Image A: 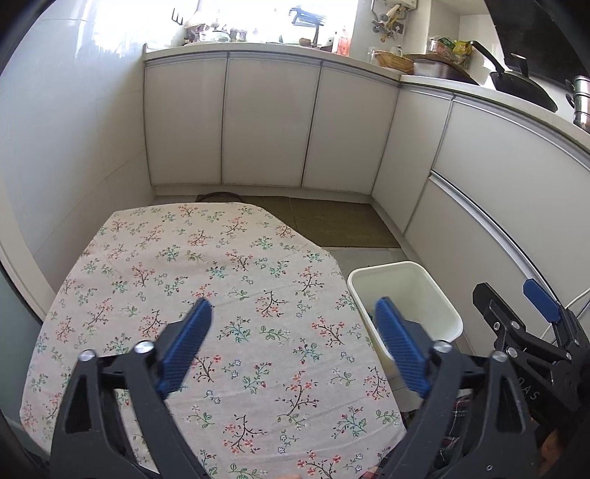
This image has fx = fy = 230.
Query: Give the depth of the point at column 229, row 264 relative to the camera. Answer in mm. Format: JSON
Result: {"answer_mm": 427}
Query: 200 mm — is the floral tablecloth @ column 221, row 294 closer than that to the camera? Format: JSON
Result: {"answer": false}
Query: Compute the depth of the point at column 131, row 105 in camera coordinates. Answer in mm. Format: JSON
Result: {"answer_mm": 644}
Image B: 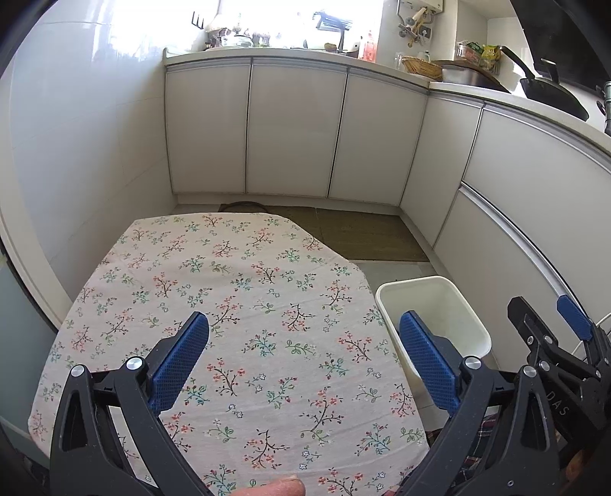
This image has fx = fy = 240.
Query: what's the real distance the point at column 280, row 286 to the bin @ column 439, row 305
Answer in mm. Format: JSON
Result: {"answer_mm": 389}
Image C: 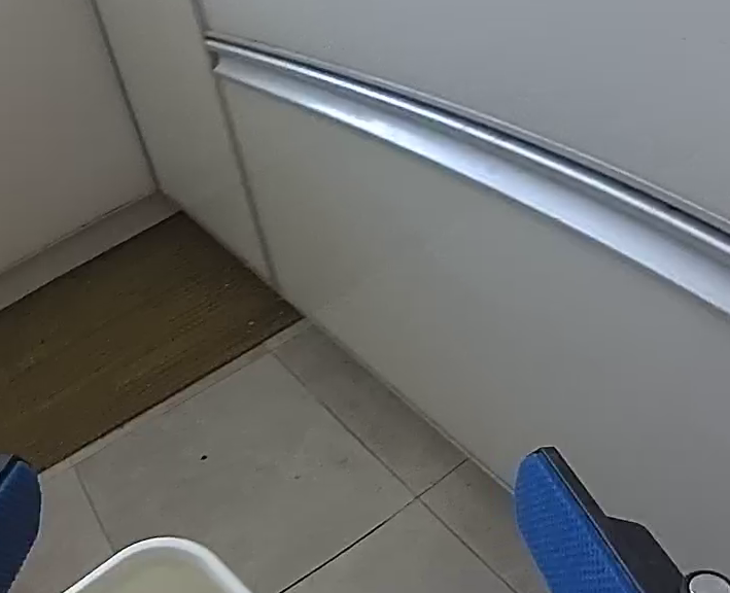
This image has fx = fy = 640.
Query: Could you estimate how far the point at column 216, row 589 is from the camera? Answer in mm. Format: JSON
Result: {"answer_mm": 328}
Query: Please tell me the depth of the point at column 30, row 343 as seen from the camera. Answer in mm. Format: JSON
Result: {"answer_mm": 891}
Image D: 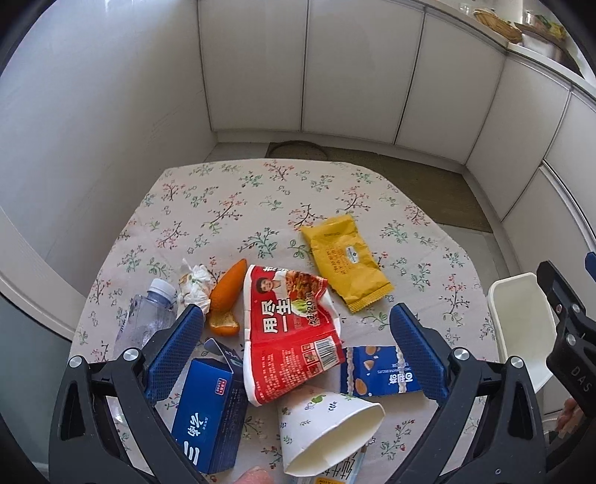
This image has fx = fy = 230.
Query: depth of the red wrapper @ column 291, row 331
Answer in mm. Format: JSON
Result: {"answer_mm": 212}
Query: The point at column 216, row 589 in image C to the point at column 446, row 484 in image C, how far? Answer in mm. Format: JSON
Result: {"answer_mm": 355}
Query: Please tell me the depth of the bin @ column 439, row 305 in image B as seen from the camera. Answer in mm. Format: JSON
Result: {"answer_mm": 501}
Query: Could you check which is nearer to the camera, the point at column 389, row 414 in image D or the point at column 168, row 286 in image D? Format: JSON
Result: {"answer": "point at column 389, row 414 in image D"}
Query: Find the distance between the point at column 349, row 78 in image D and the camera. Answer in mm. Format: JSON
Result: {"answer_mm": 665}
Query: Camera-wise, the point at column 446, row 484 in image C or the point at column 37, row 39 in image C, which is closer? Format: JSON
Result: {"answer": "point at column 446, row 484 in image C"}
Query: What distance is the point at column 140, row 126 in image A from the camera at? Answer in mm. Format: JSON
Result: {"answer_mm": 776}
